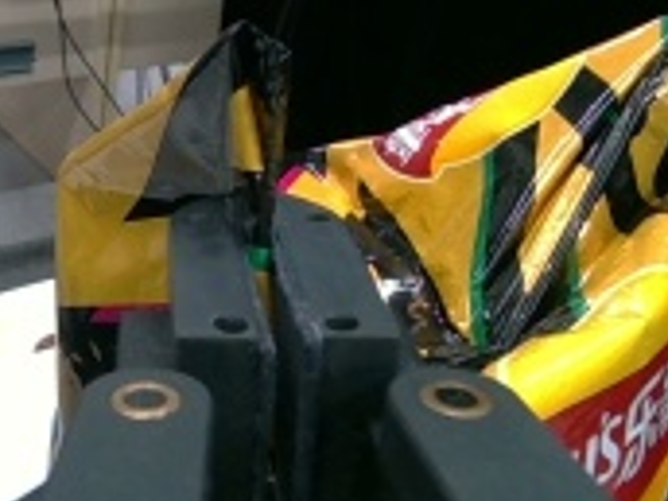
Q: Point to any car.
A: not in the image
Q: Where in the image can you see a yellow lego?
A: no yellow lego visible
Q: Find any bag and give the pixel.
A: (580, 234)
